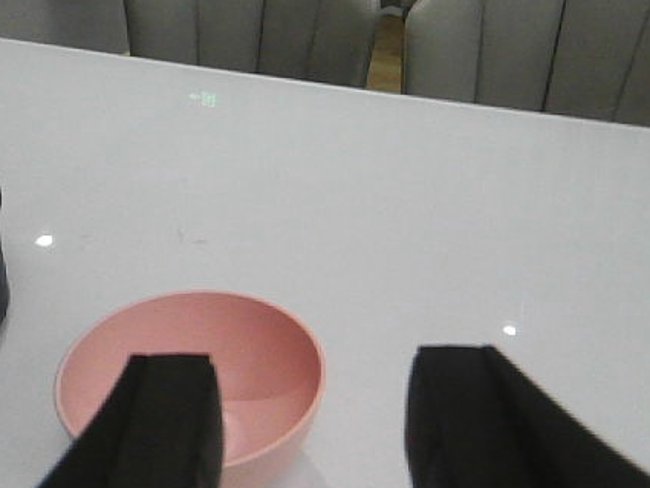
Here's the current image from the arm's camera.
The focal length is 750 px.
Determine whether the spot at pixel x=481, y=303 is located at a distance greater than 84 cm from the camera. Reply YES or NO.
NO.
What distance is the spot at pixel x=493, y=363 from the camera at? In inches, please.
Somewhere near 4.1 in.
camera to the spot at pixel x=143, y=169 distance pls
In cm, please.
69.7 cm or so.
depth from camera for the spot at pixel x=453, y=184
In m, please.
It's roughly 0.696 m from the lens.
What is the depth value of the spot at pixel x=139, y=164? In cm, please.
Roughly 70.3 cm from the viewpoint.
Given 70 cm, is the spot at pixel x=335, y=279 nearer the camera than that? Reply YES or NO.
YES.
